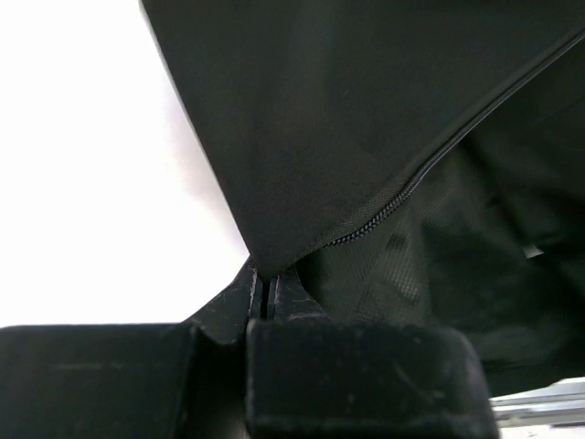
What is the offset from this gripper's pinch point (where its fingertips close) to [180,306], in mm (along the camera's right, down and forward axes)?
(-105, 71, 226)

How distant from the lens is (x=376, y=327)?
34 mm

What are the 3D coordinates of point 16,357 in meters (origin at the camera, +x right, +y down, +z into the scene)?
(-0.025, 0.012, 0.033)

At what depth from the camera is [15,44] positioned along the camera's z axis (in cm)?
33.1

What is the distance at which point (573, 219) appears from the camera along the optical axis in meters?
0.299

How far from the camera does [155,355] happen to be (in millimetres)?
33

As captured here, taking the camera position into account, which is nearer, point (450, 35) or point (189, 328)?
point (189, 328)

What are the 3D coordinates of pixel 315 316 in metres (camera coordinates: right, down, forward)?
(0.007, 0.022, 0.084)

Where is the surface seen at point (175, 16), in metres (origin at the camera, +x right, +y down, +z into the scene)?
(-0.073, -0.138, 0.237)

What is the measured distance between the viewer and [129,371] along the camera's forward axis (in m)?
0.032

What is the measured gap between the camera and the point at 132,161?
13.71 inches

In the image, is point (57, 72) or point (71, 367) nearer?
point (71, 367)

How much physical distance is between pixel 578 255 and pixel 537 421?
7.80 inches

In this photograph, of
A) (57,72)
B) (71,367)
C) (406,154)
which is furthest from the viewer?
(57,72)

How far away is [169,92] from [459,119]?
0.830 ft

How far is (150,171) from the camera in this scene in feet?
1.147

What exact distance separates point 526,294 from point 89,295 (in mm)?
440

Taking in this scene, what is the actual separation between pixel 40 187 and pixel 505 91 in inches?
15.97

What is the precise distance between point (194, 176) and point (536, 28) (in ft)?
0.928

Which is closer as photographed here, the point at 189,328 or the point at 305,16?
the point at 189,328

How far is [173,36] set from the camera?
23.5 cm

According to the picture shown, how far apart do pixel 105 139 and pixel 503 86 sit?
33.2cm

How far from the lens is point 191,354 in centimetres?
4.2

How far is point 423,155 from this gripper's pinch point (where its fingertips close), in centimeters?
11.8

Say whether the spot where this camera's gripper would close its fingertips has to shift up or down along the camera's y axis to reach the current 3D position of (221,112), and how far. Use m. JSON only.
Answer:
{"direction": "up", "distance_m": 0.085}

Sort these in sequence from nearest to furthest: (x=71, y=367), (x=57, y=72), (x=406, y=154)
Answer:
(x=71, y=367)
(x=406, y=154)
(x=57, y=72)

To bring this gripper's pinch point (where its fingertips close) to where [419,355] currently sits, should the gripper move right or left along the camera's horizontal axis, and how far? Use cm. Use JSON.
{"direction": "right", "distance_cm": 1.8}
